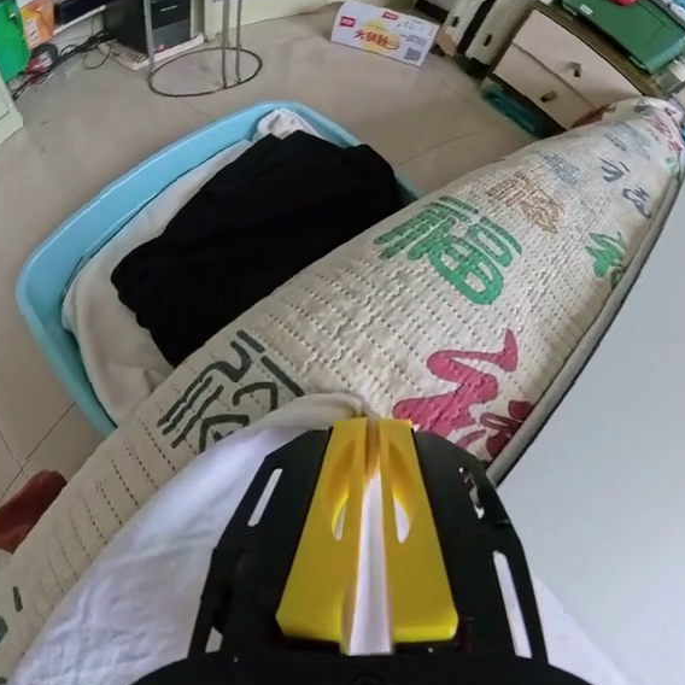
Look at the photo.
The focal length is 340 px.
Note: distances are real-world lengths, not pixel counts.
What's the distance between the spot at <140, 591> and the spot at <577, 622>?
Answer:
Roughly 278 millimetres.
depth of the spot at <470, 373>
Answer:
Roughly 212 millimetres.
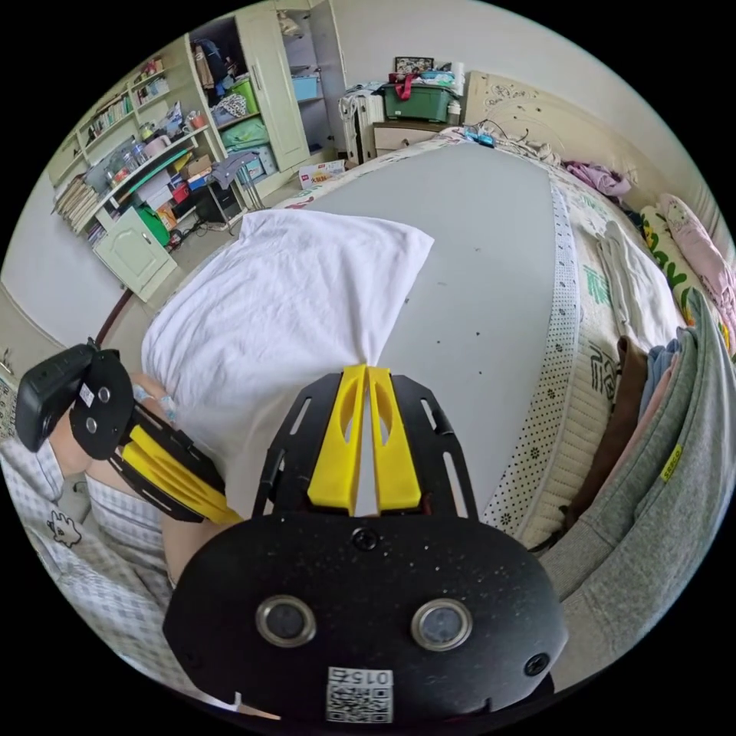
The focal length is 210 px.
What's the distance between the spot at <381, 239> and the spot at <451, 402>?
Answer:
Roughly 211 millimetres.
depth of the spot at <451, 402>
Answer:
Roughly 178 millimetres.
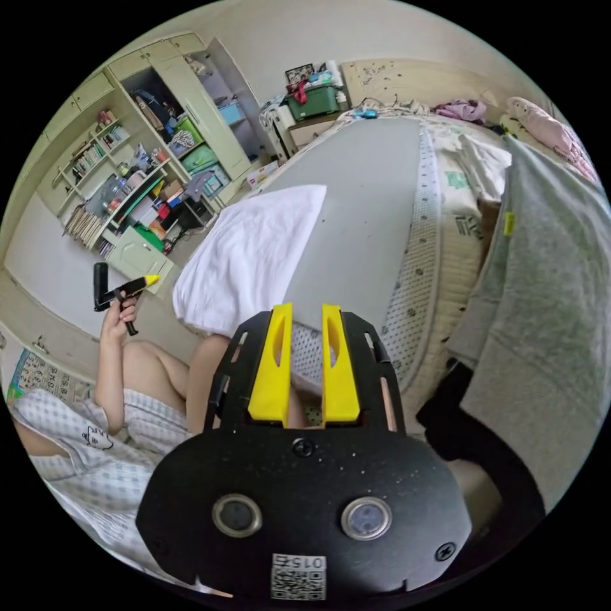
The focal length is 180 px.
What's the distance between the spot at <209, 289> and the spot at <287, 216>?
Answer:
Roughly 224 millimetres.
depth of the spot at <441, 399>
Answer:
Roughly 143 millimetres.
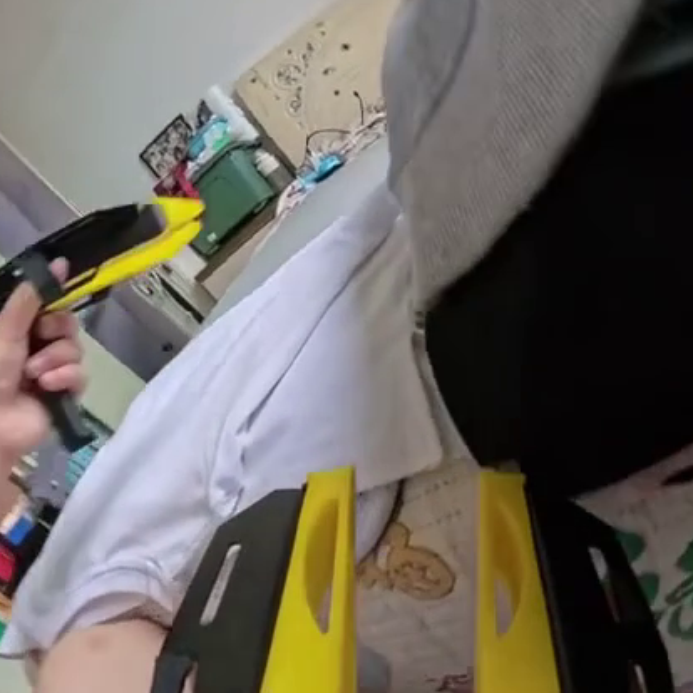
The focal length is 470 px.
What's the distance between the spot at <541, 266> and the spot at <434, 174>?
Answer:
Roughly 64 millimetres.
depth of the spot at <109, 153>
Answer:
Roughly 2673 millimetres.
